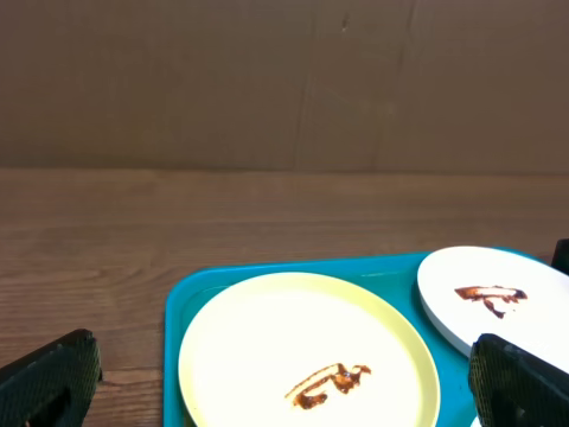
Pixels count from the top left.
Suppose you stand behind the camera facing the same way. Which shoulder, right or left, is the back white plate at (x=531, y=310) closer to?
right

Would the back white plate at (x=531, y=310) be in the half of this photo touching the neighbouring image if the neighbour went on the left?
no

